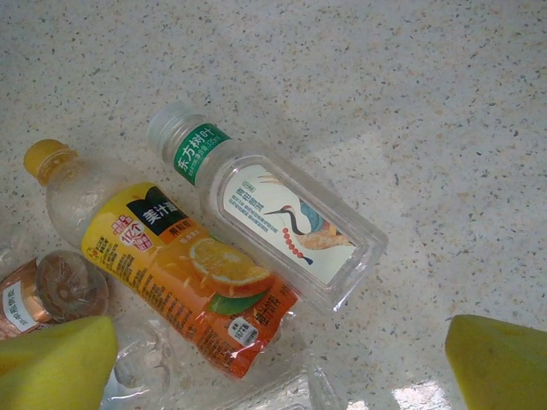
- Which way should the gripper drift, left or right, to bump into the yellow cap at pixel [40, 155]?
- left
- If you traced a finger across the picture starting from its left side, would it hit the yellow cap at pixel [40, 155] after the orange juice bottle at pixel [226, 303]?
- no
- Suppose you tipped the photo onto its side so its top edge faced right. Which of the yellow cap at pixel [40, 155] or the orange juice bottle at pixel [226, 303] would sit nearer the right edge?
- the yellow cap
